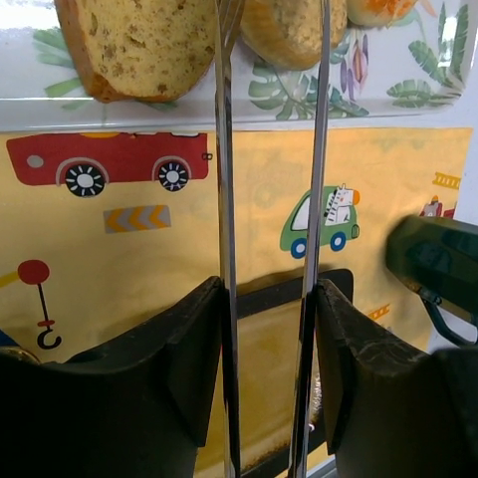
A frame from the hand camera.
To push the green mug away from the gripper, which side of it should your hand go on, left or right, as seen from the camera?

left

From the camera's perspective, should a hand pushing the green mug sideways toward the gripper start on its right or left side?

right

